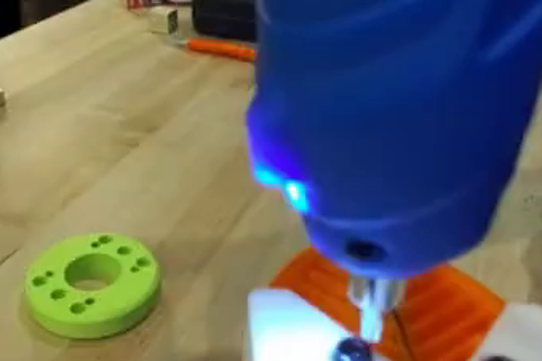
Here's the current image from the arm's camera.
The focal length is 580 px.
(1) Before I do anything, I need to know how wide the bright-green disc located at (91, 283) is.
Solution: 0.087 m
